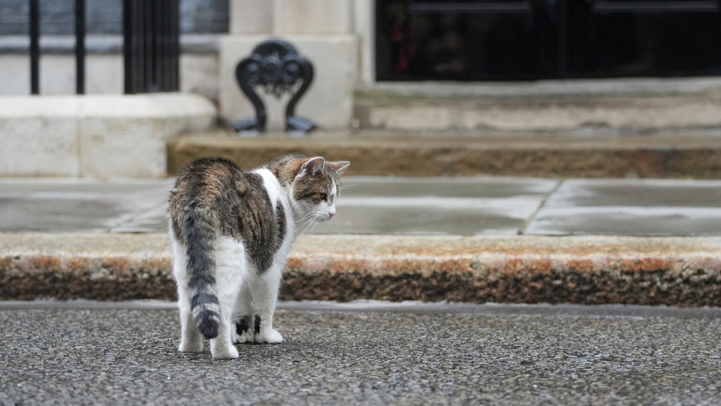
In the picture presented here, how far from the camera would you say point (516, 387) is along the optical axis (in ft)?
20.4

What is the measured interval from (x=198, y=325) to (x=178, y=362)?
338 millimetres

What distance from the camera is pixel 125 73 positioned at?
15.2 meters

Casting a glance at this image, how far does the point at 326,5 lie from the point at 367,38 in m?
0.66

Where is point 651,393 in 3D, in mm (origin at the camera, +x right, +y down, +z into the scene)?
(791, 516, 6086)

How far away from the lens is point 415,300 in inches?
350

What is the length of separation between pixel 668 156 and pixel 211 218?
750cm

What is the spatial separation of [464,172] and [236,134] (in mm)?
2307

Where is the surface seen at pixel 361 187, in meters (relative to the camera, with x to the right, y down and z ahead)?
(0.01, -0.10, 13.66)

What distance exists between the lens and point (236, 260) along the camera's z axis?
6.88 m

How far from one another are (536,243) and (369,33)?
24.4 feet

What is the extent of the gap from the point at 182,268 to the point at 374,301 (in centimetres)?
210

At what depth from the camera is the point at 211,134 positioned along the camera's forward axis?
1591cm

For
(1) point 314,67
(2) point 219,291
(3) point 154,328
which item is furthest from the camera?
(1) point 314,67

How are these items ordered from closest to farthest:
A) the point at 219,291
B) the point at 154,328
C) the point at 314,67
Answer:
the point at 219,291, the point at 154,328, the point at 314,67

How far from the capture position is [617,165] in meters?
14.0

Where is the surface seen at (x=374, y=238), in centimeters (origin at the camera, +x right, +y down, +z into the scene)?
(6, 15, 970)

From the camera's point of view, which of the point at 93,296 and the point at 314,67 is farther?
the point at 314,67

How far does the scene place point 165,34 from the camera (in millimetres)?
16094

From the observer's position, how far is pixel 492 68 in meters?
16.5

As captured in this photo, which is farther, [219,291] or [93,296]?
[93,296]

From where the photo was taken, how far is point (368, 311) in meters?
8.65

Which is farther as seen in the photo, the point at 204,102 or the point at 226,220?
the point at 204,102
